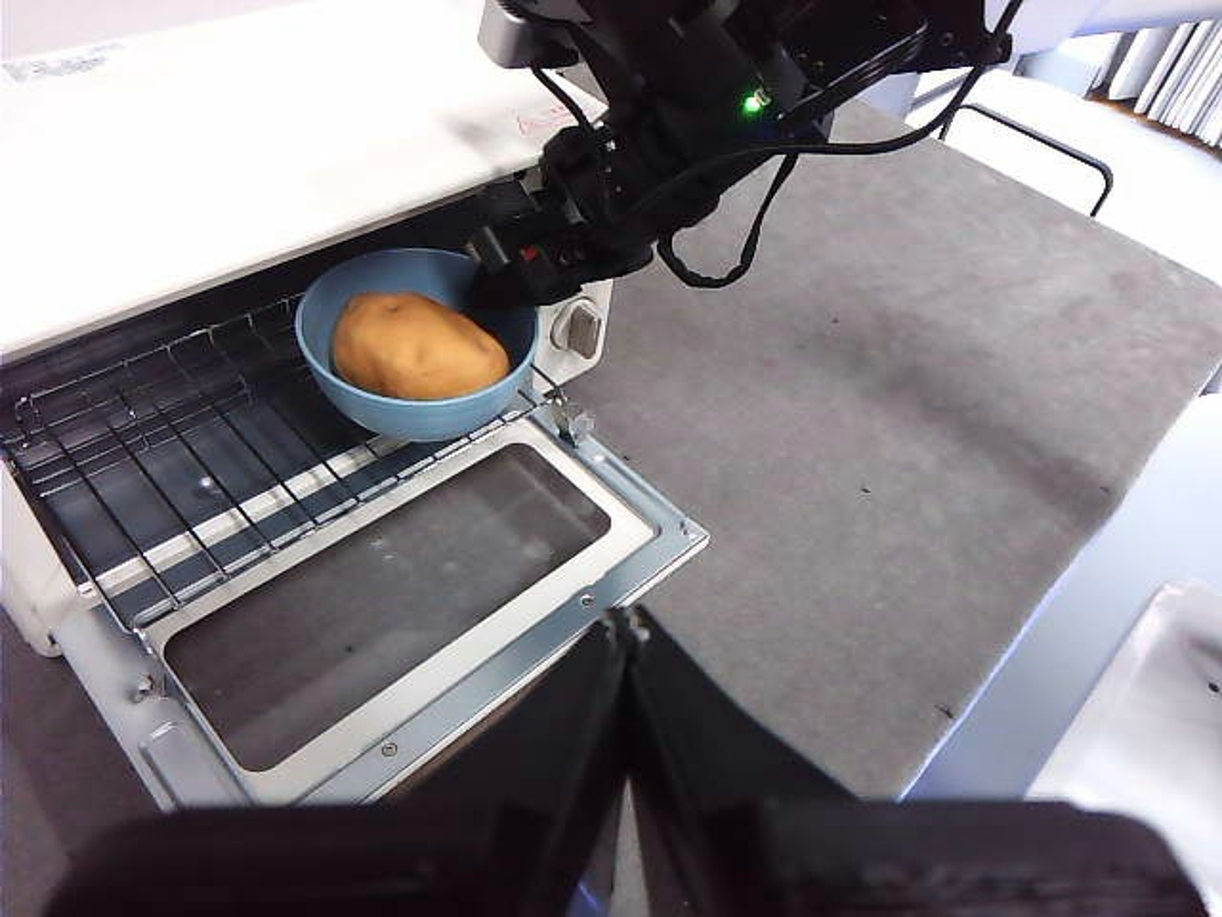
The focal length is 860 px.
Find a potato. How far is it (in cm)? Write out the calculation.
Pixel: (401, 344)
Opposite edges: (333, 345), (499, 345)
Span in the image = 499 - 333 = 166 px
Actual span ≈ 8.5 cm
Depth = focal length × actual span / span in the image = 860 × 8.5 / 166 = 44.0 cm
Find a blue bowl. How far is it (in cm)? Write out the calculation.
Pixel: (430, 272)
Opposite edges: (300, 344), (535, 344)
Span in the image = 535 - 300 = 235 px
Actual span ≈ 11.9 cm
Depth = focal length × actual span / span in the image = 860 × 11.9 / 235 = 43.5 cm
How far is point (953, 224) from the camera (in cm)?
85.4
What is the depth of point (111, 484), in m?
0.487
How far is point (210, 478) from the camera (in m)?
0.491
